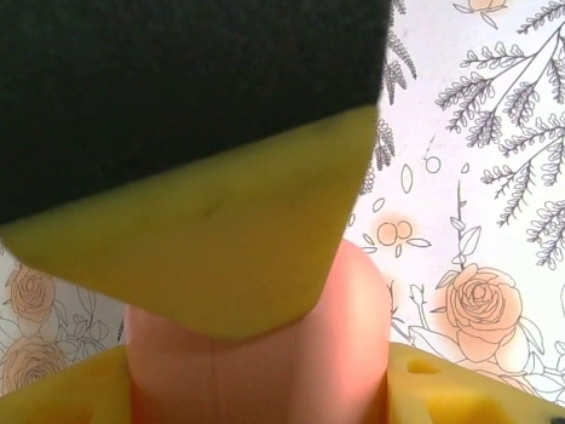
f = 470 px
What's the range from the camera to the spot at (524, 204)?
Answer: 17.9 cm.
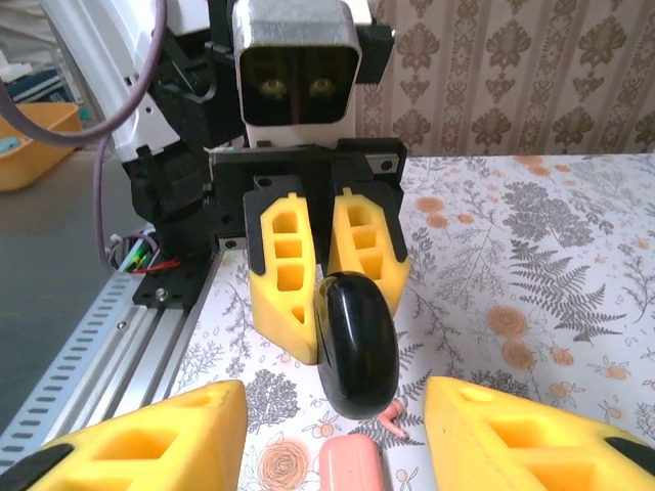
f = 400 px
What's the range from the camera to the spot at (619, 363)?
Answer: 35.8 cm.
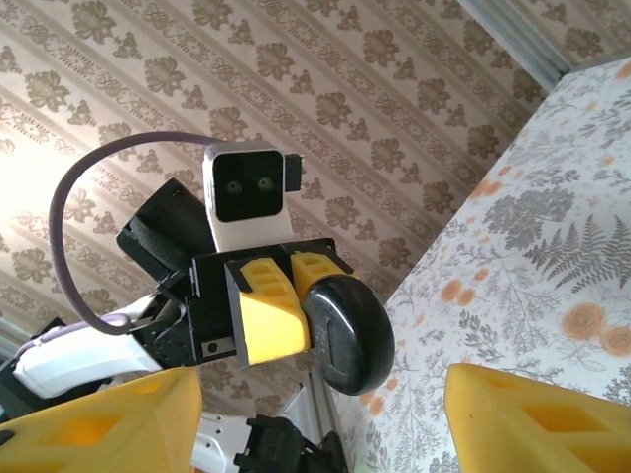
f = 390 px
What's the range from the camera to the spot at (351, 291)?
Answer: 14.8 cm.
